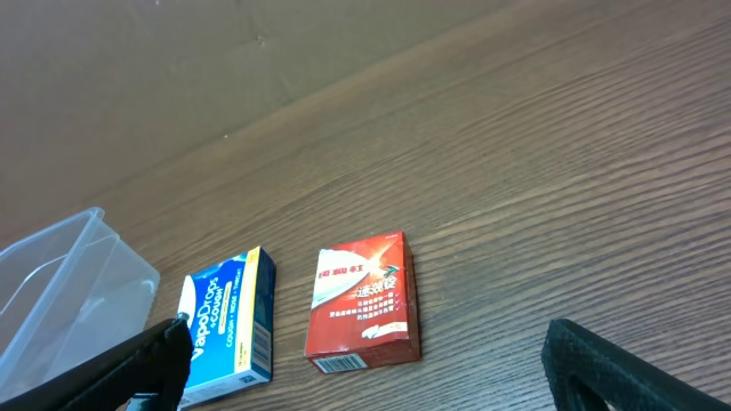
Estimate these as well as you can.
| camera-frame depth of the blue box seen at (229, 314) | 29.0 centimetres |
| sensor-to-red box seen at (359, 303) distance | 24.8 centimetres |
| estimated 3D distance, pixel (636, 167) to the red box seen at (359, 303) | 23.0 centimetres |
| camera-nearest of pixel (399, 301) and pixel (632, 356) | pixel (632, 356) |
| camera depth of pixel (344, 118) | 51.0 centimetres |
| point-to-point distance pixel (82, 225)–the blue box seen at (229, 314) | 18.8 centimetres |
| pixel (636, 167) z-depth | 27.6 centimetres |
